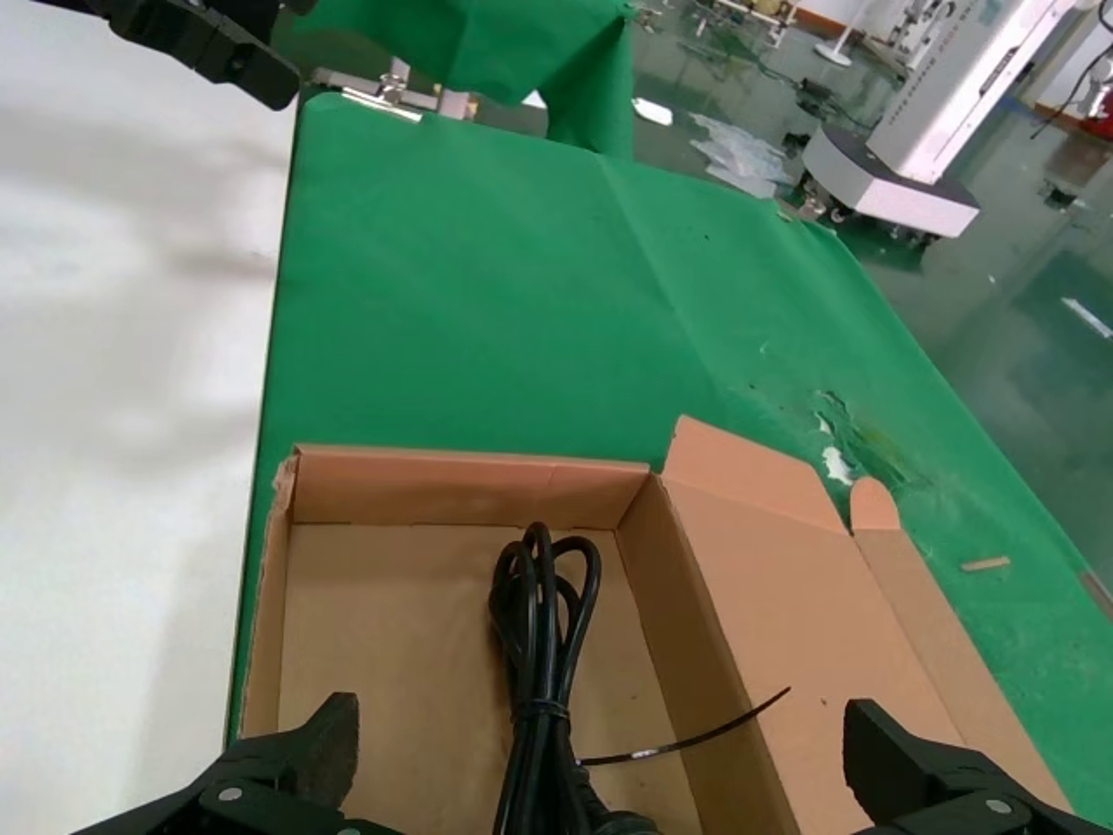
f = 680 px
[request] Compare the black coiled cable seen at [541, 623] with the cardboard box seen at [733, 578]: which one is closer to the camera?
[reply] The black coiled cable
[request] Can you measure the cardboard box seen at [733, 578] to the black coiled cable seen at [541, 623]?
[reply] 10.5 cm
